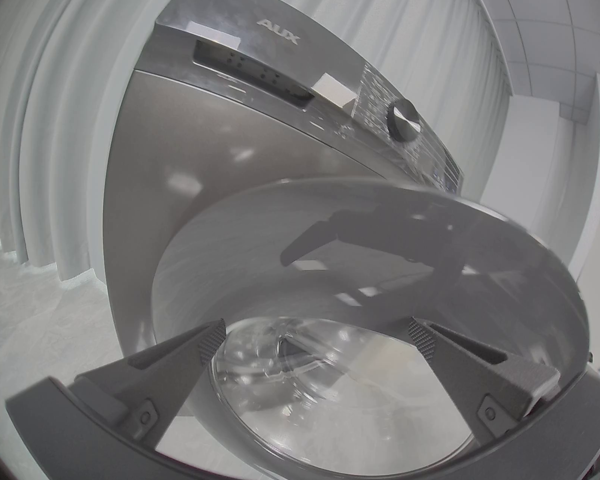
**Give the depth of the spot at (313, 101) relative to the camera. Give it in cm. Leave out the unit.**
16.4

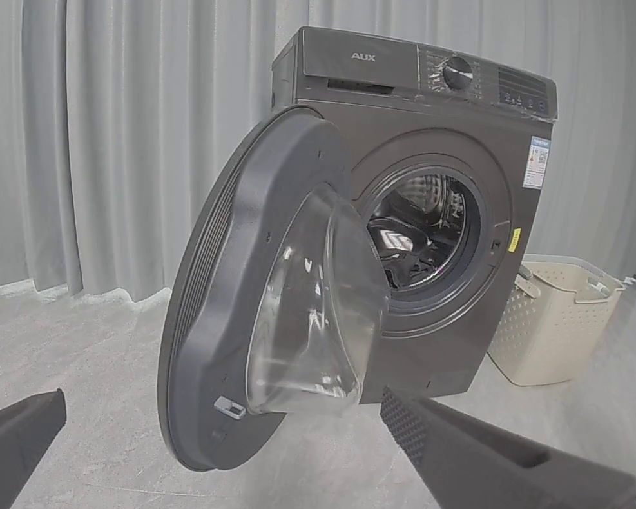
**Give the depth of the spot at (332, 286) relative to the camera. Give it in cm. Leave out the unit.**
33.2

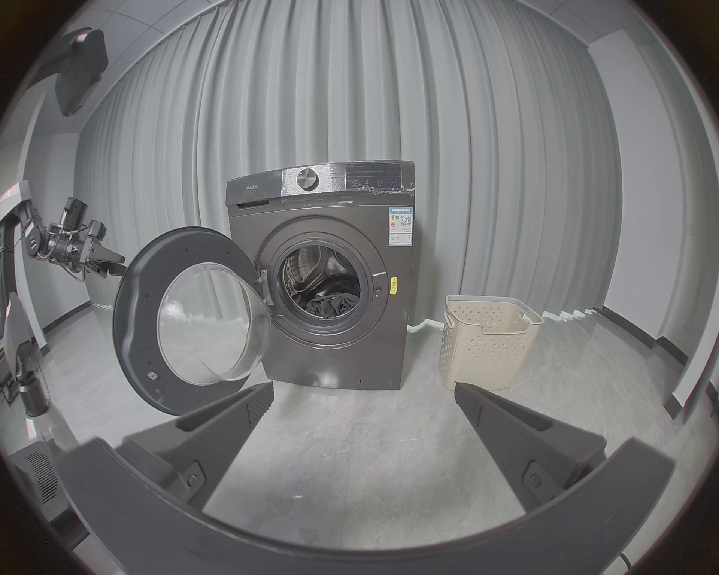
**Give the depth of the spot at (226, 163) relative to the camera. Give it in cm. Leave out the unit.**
92.0

